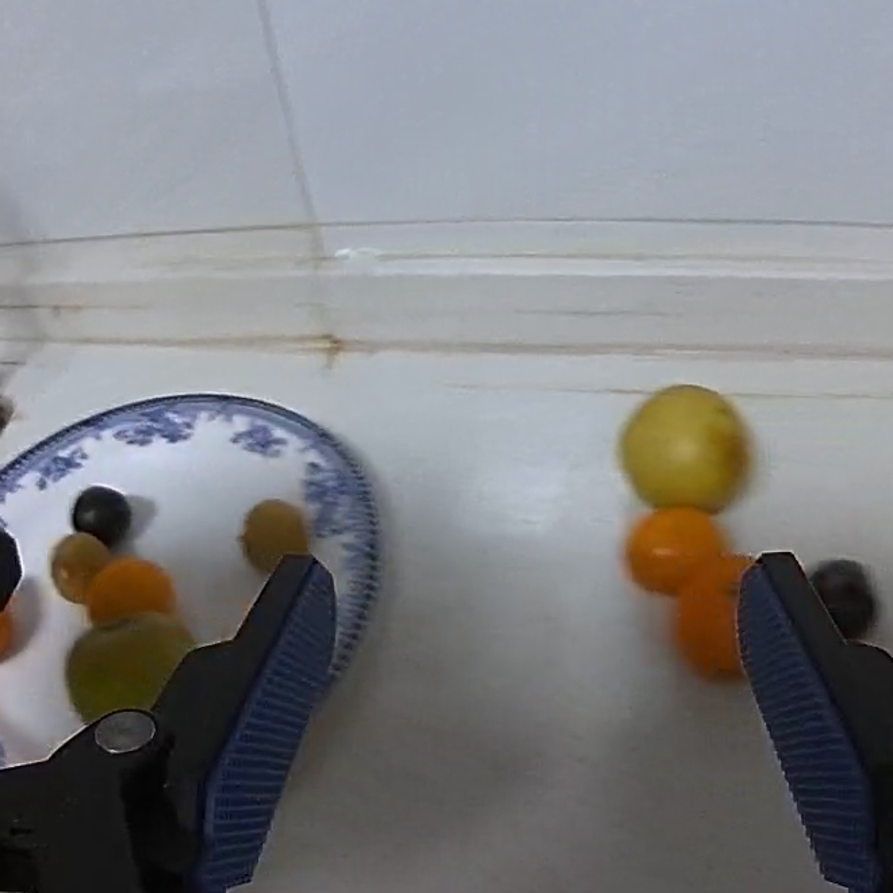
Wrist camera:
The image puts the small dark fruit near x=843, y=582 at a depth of 24.8 centimetres.
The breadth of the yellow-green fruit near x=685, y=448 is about 4.6 centimetres.
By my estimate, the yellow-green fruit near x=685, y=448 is 28.6 centimetres from the camera.
